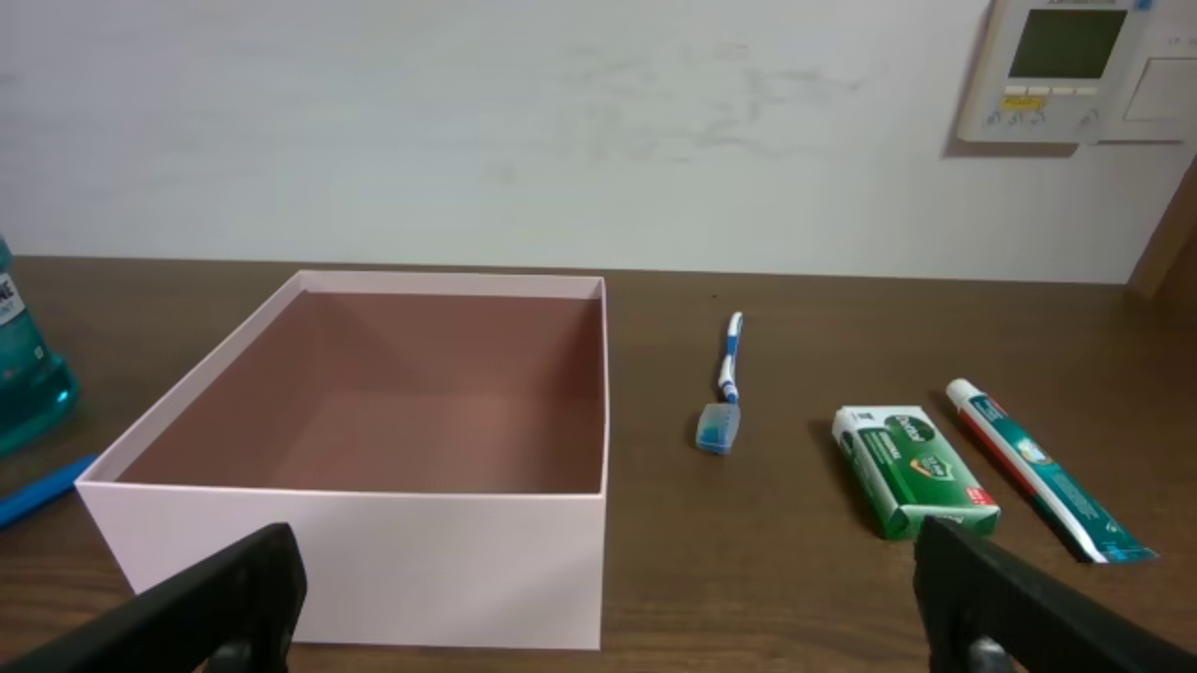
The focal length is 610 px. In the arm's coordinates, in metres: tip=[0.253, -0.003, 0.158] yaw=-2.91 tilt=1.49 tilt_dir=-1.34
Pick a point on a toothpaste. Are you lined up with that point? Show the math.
Toothpaste: at (1108, 544)
Spot straight below the gripper: below the picture
Offset right in the picture ≈ 0.265 m
Offset up in the picture ≈ 0.153 m
Picture right, in the arm's axes = (cos(yaw), sin(yaw)) = (cos(-2.91), sin(-2.91)) = (-0.973, -0.230)
Picture up, in the arm's axes = (-sin(yaw), cos(yaw)) = (0.230, -0.973)
Move = offset right * picture right + offset up * picture up = 0.265 * (-0.973, -0.230) + 0.153 * (0.230, -0.973) = (-0.223, -0.210) m
Target = tip + move = (0.253, -0.003) + (-0.223, -0.210) = (0.030, -0.213) m
Length of the move = sqrt((-0.223)^2 + (-0.210)^2) = 0.306 m
Lined up (within 0.02 m)? 0.306 >= 0.02, so no
